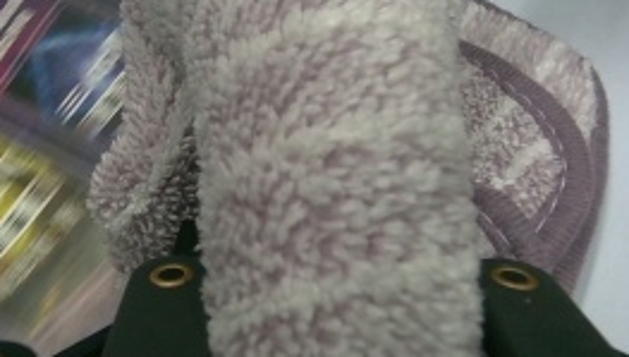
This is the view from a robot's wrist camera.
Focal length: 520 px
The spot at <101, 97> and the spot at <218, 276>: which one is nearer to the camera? spot at <218, 276>
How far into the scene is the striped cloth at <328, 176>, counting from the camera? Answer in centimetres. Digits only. 6
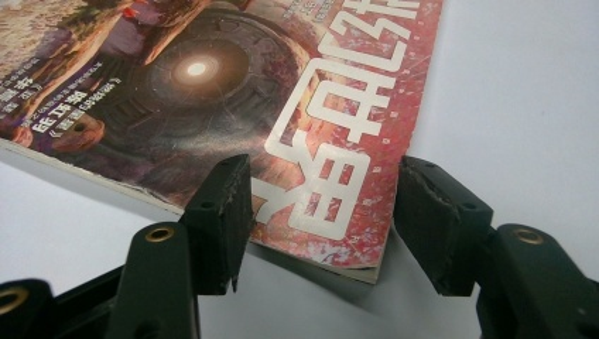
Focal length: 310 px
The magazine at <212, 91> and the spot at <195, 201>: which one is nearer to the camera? spot at <195, 201>
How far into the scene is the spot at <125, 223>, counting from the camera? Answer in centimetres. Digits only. 11
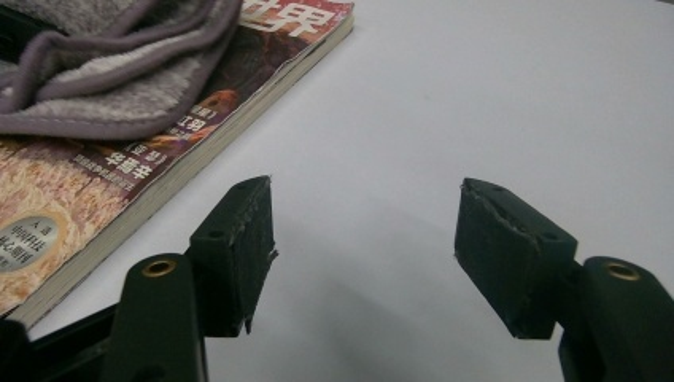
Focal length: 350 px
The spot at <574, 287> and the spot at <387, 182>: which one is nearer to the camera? spot at <574, 287>
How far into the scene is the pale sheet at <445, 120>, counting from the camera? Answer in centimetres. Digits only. 19
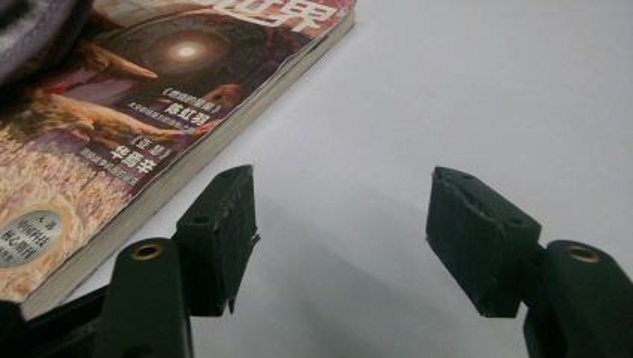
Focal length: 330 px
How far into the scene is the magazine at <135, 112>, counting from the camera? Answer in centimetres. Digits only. 16
